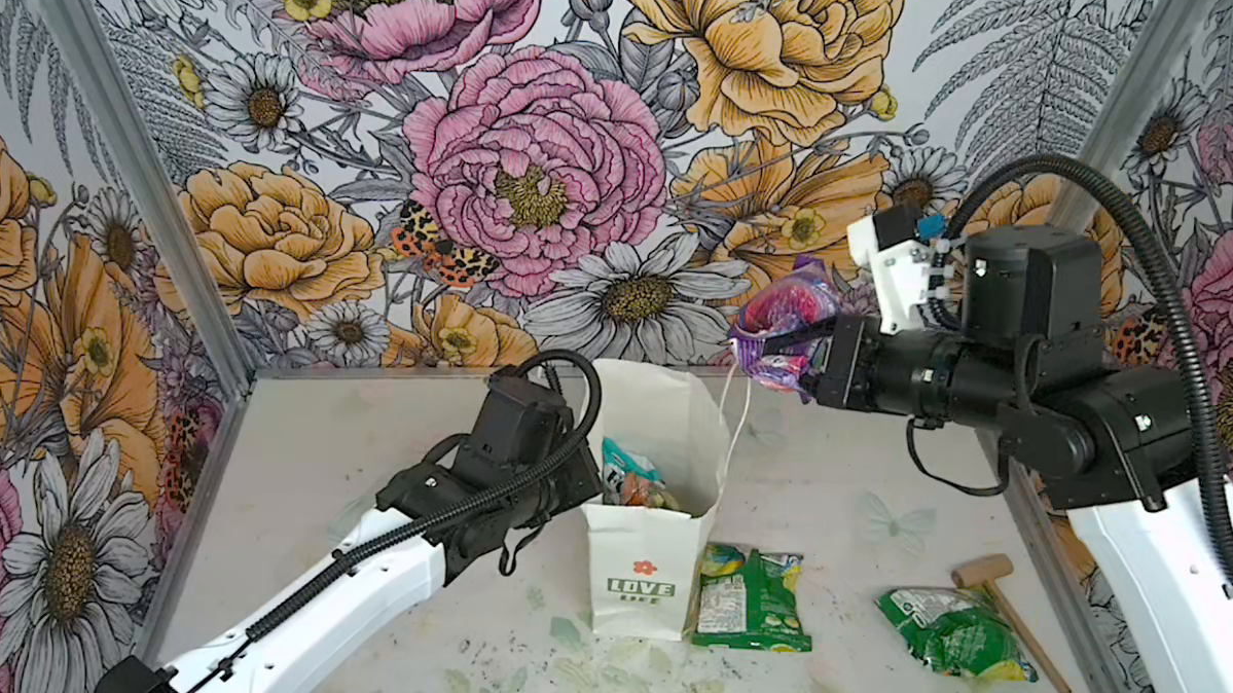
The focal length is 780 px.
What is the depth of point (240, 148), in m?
0.988
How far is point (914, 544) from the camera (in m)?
1.042
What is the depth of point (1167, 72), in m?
0.886
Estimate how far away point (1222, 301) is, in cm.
81.9
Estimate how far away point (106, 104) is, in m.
0.904
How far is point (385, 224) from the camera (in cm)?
107.0
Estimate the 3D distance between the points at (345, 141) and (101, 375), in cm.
40.9
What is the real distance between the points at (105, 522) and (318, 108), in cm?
56.0
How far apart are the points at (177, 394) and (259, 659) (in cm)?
76.9
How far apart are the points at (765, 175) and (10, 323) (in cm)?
87.5
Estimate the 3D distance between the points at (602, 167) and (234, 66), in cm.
44.8
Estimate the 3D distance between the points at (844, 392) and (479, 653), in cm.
58.2
